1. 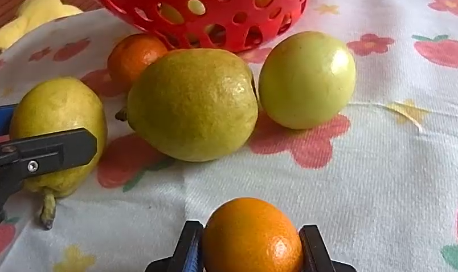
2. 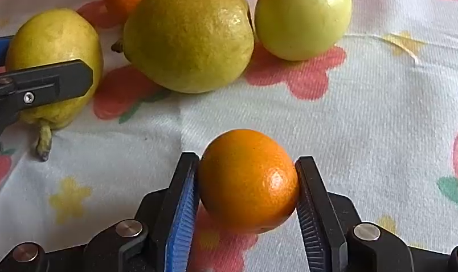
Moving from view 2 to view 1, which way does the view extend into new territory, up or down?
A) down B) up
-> B) up
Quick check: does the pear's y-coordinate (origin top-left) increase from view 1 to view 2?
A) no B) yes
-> A) no
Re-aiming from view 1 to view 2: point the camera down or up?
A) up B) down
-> B) down
